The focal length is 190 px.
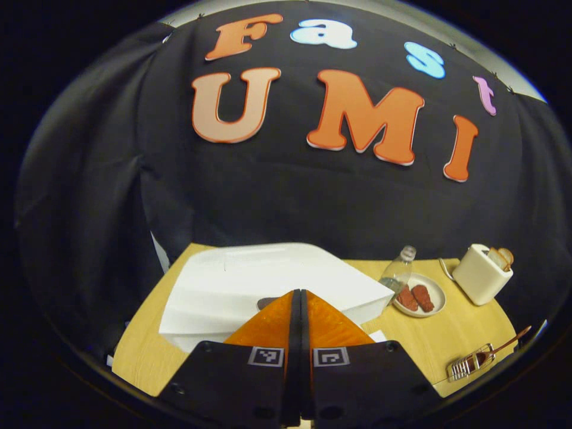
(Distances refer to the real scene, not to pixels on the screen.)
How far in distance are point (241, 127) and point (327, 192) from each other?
14.41 inches

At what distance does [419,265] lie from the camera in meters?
0.56

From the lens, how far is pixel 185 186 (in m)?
0.70

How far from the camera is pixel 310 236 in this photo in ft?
2.21

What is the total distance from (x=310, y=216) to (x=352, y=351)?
1.921ft

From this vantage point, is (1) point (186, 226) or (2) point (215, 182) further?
(1) point (186, 226)

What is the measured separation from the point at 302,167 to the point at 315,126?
150mm

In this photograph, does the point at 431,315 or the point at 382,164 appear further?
the point at 382,164

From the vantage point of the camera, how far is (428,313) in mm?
322

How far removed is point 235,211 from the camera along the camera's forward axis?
0.67 metres

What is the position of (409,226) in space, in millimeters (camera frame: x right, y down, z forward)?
(466, 49, 616)

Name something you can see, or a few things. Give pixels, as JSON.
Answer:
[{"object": "rice cooker", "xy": [251, 280]}]

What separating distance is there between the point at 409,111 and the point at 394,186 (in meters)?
0.30

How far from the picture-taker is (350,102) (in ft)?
1.47

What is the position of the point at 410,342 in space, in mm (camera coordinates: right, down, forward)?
(272, 329, 261)

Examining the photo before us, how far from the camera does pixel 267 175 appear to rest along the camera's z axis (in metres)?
0.59

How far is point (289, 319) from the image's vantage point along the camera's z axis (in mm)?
102

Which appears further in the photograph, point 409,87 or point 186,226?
point 186,226
